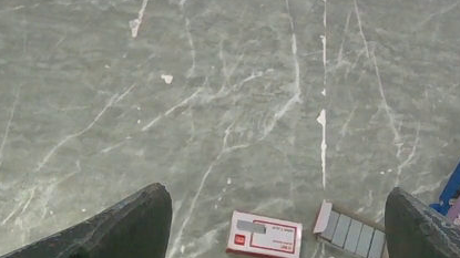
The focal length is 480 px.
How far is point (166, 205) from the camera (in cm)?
14.7
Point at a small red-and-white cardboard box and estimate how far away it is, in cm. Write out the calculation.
Pixel: (263, 236)
Opposite edges: (231, 231), (300, 243)
Apparent span = √((300 − 231)² + (243 − 231)²) = 70 px
Physical span ≈ 6.7 cm
Distance = focal length × physical span / apparent span = 480 × 6.7 / 70 = 45.9 cm
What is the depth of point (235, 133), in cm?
51.6
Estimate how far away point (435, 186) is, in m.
0.553
